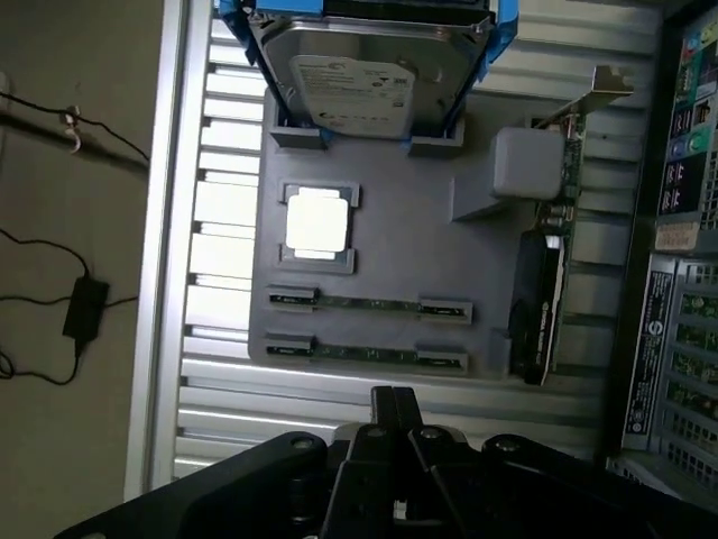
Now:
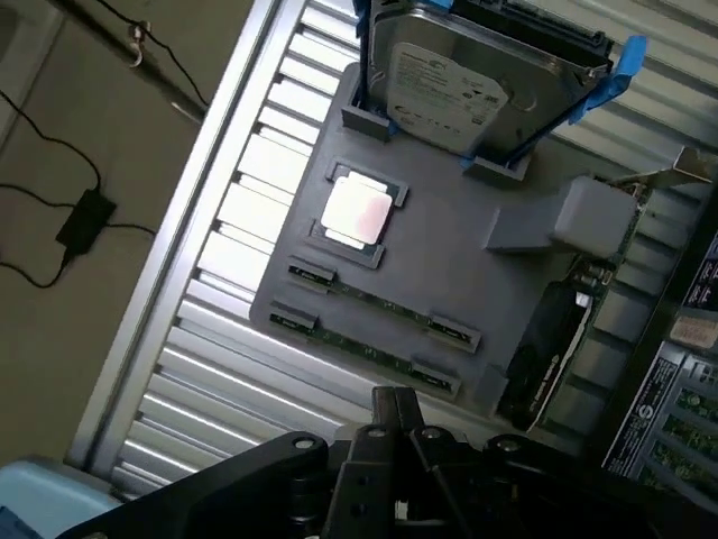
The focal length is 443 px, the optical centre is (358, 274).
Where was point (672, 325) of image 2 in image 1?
[654, 236]
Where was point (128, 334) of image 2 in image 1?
[141, 407]
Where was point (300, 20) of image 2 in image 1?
[208, 60]
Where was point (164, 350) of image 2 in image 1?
[180, 412]
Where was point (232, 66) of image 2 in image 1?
[159, 125]
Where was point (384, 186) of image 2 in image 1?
[336, 192]
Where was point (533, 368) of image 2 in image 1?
[528, 322]
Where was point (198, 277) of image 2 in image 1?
[190, 333]
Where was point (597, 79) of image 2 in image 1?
[486, 32]
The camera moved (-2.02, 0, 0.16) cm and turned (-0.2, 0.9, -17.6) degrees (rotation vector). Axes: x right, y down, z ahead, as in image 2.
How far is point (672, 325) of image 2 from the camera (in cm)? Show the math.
Match in image 1: (654, 236)
Lens distortion: small
Corrected for the turn = (654, 236) rotated by (0.2, -0.9, 17.6) degrees = (642, 324)
Parallax in x = 642 - 672 = -30 px
Pixels from centre = 642 - 358 = 284 px
Depth = (focal length · move right - pixels from centre · move ahead) / parallax = (443 · (-2.02) - 284 · 0.16) / (-30) = (-894.86 - 45.44) / (-30) = -940.3 / (-30) = 31.3 cm
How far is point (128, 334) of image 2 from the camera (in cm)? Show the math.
Match in image 1: (141, 407)
Lens distortion: small
Corrected for the turn = (141, 407) rotated by (0.2, -0.9, 17.6) degrees = (102, 333)
Parallax in x = 102 - 128 = -26 px
Pixels from centre = 102 - 358 = -256 px
Depth = (focal length · move right - pixels from centre · move ahead) / parallax = (443 · (-2.02) - (-256) · 0.16) / (-26) = (-894.86 - (-40.96)) / (-26) = -853.9 / (-26) = 32.8 cm
